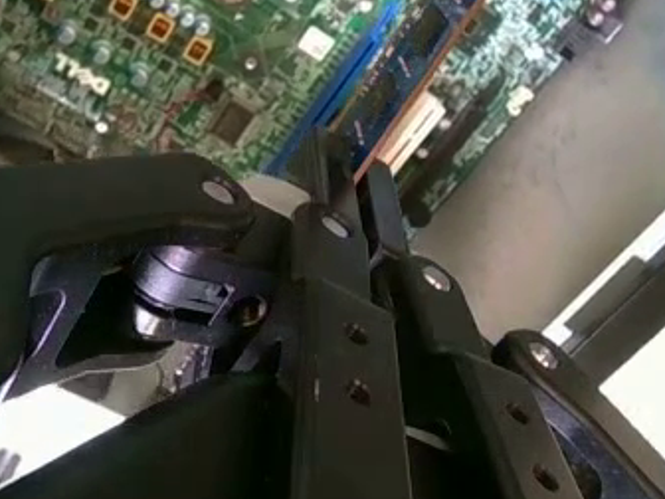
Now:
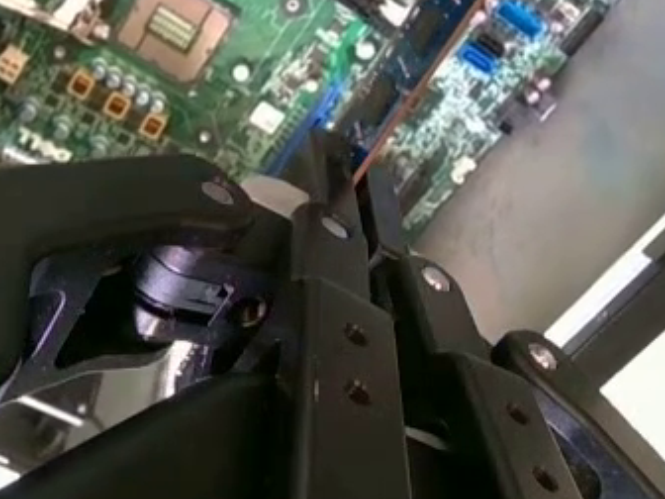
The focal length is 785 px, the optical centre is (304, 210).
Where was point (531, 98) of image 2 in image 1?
[594, 20]
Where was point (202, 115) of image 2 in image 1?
[249, 40]
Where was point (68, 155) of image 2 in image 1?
[105, 86]
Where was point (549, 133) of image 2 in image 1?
[613, 56]
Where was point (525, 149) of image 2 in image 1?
[587, 75]
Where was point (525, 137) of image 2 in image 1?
[587, 63]
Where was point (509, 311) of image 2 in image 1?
[575, 240]
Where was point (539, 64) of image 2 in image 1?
out of view
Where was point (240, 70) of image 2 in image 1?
out of view
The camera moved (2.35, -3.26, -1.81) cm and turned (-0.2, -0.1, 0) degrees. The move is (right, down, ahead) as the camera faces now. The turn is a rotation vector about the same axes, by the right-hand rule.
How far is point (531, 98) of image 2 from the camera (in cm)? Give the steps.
Same point in image 1: (594, 20)
Lens distortion: small
With the camera's turn undone = (594, 20) rotated by (0.2, 0.1, 0) degrees = (596, 17)
Parallax in y = 17 − 98 = -81 px
Pixels from centre = 17 − 210 = -193 px
Depth = (focal length × move down − pixels from centre × move ahead) / parallax = (785 × (-3.26) − (-193) × (-1.81)) / (-81) = (-2559.1 − 349.33) / (-81) = -2908.43 / (-81) = 35.9 cm
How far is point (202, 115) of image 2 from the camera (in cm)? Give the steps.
Same point in image 1: (249, 40)
Lens distortion: small
With the camera's turn undone = (249, 40) rotated by (0.2, 0.1, 0) degrees = (250, 37)
Parallax in y = 37 − 115 = -78 px
Pixels from centre = 37 − 210 = -173 px
Depth = (focal length × move down − pixels from centre × move ahead) / parallax = (785 × (-3.26) − (-173) × (-1.81)) / (-78) = (-2559.1 − 313.13) / (-78) = -2872.23 / (-78) = 36.8 cm
